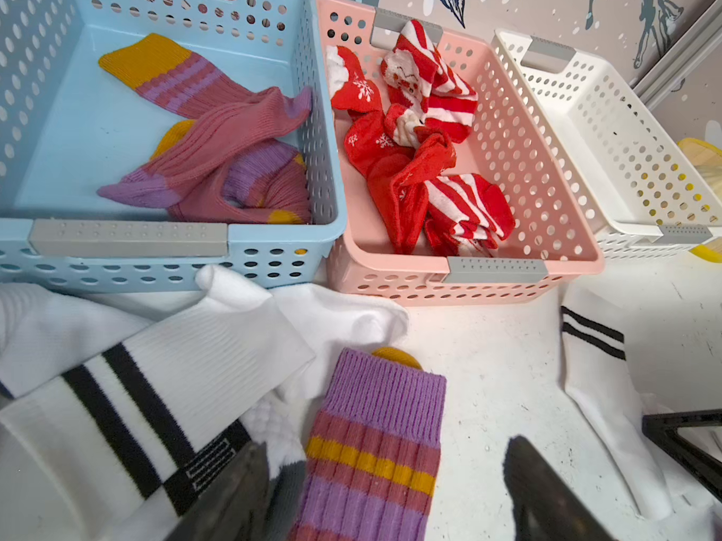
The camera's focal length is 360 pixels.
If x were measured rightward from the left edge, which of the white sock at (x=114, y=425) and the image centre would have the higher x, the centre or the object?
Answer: The centre
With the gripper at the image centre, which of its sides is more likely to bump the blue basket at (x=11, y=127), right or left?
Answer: Left
